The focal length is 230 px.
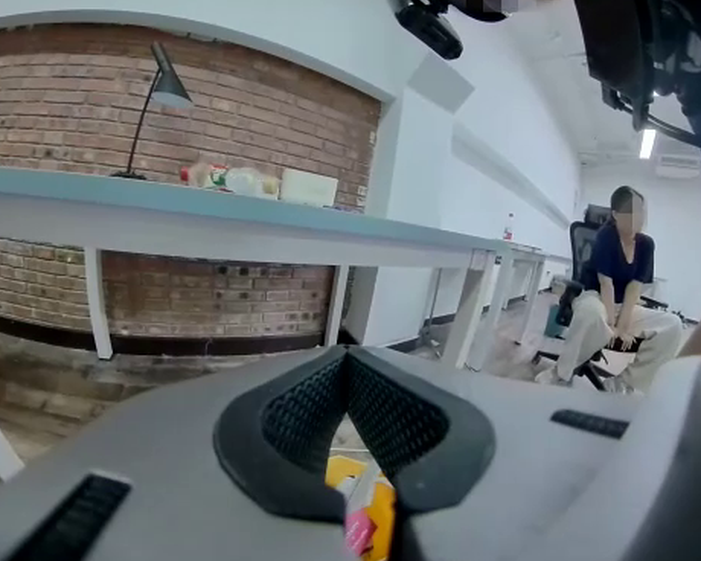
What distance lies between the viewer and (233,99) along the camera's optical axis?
0.690 meters

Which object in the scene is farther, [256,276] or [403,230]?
[256,276]

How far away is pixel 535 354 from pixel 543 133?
2.528m

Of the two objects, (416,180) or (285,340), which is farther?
(285,340)

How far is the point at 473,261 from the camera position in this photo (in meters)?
0.487

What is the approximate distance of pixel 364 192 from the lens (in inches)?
45.16

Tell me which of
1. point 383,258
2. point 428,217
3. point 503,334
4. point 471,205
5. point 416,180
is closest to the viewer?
point 383,258

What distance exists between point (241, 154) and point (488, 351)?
6.254 feet

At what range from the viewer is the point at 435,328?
1.732 m

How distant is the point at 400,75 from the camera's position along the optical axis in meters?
0.859

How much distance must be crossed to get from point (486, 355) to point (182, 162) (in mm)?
2014

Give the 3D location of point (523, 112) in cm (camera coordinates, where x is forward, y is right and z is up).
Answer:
(159.3, 178.5, 159.9)

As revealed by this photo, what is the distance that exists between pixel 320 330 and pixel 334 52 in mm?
1379

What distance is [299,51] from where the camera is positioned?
626mm

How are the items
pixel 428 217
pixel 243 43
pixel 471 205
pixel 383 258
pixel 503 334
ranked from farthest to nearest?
pixel 503 334 → pixel 471 205 → pixel 428 217 → pixel 243 43 → pixel 383 258

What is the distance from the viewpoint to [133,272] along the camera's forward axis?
72.4 cm

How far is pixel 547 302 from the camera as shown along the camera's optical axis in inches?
119.08

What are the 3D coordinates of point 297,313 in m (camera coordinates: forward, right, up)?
(1.167, -0.265, -0.171)

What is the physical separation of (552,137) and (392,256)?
367.3 cm

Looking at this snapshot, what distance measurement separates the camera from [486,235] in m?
1.895

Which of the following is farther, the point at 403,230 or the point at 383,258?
the point at 383,258

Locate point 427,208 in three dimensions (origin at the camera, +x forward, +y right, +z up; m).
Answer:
(1.139, 0.411, 0.373)

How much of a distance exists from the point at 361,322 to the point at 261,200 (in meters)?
1.045
